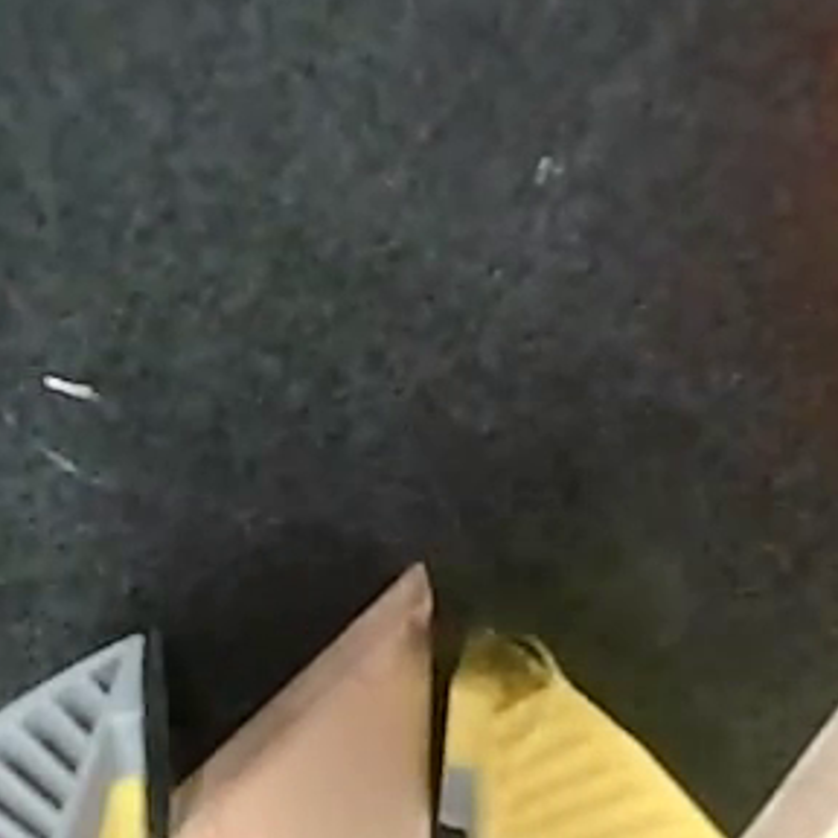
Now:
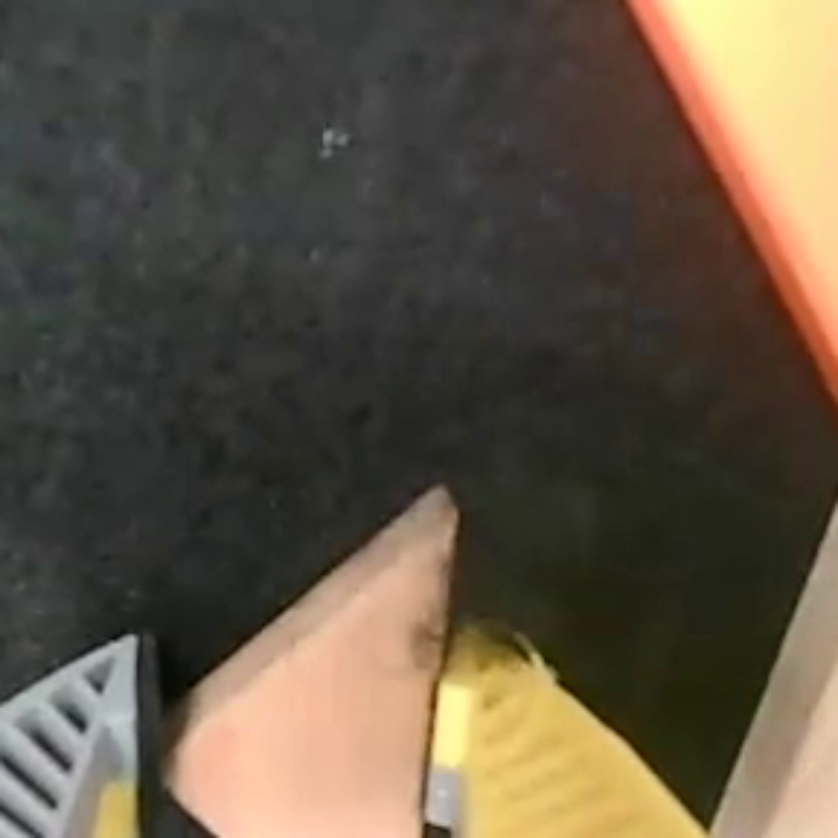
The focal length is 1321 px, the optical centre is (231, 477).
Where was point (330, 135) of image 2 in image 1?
[546, 163]
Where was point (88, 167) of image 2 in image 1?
[302, 130]
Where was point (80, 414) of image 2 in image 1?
[218, 371]
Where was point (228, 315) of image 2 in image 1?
[393, 311]
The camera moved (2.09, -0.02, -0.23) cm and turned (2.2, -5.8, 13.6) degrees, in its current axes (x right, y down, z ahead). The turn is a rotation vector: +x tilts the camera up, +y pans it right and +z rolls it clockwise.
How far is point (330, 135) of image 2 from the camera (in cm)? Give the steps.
Match in image 1: (546, 163)
Lens distortion: small
Corrected for the turn = (546, 163) rotated by (-2.2, 5.8, -13.6) degrees = (607, 126)
Parallax in x = 607 - 330 = 277 px
Pixels from centre = 607 - 231 = 376 px
Depth = (focal length * move right - pixels from centre * move ahead) / parallax = (1321 * 2.09 - 376 * (-0.23)) / 277 = (2760.89 - (-86.48)) / 277 = 2847.37 / 277 = 10.3 cm
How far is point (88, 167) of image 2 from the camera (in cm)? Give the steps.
Match in image 1: (302, 130)
Lens distortion: small
Corrected for the turn = (302, 130) rotated by (-2.2, 5.8, -13.6) degrees = (357, 158)
Parallax in x = 357 - 88 = 269 px
Pixels from centre = 357 - 231 = 126 px
Depth = (focal length * move right - pixels from centre * move ahead) / parallax = (1321 * 2.09 - 126 * (-0.23)) / 269 = (2760.89 - (-28.98)) / 269 = 2789.87 / 269 = 10.4 cm
